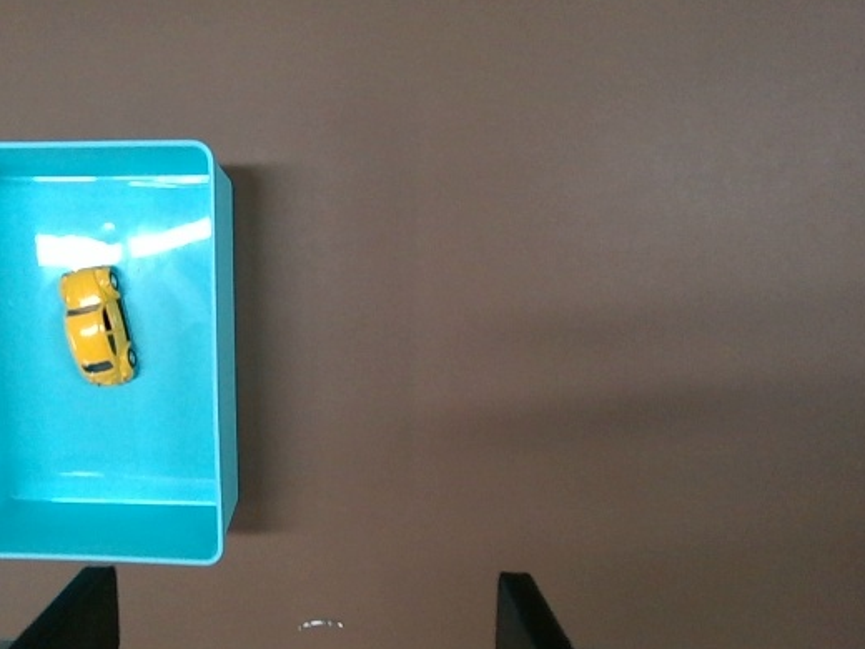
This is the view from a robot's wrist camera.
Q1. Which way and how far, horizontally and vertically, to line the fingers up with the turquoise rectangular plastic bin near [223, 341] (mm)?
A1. left 93 and up 49

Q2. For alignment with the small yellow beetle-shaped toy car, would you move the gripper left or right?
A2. left

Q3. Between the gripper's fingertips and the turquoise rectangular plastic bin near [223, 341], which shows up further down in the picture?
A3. The gripper's fingertips

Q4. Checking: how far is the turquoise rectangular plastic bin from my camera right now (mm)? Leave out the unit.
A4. 526

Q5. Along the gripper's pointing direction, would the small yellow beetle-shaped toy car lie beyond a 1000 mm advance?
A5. No

